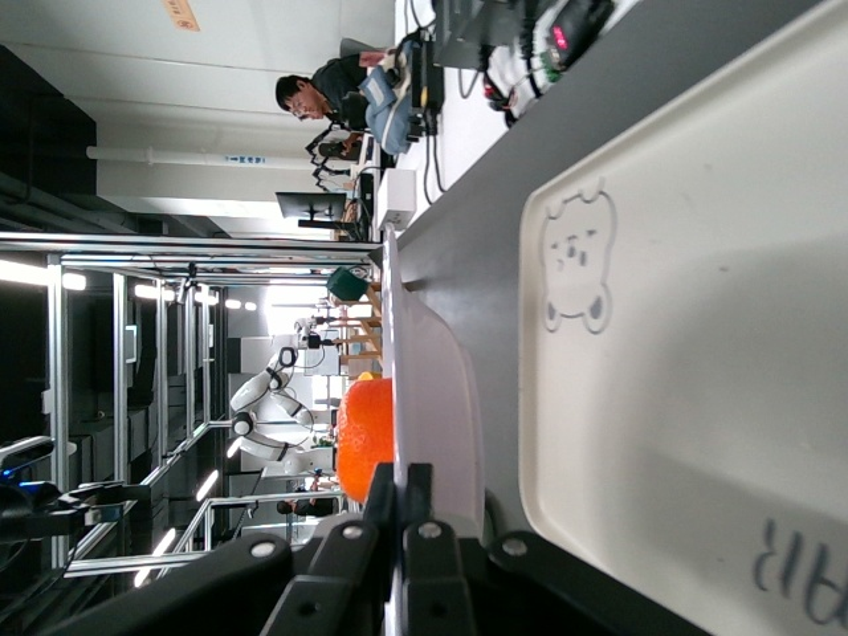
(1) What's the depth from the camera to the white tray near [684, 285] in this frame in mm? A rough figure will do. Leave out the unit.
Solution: 247
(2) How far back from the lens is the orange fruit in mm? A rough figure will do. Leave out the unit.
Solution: 228
